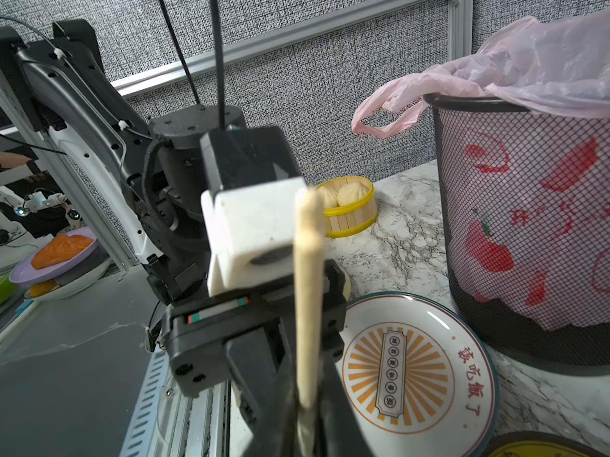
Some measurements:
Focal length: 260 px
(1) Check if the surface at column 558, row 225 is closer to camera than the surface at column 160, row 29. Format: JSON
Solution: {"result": true}
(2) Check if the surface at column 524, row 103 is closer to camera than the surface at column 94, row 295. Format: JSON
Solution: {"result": true}
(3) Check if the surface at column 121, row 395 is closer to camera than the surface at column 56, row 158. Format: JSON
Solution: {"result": true}
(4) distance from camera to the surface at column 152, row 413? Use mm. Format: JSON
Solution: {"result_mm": 364}
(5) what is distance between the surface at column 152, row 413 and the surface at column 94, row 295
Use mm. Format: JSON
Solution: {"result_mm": 454}
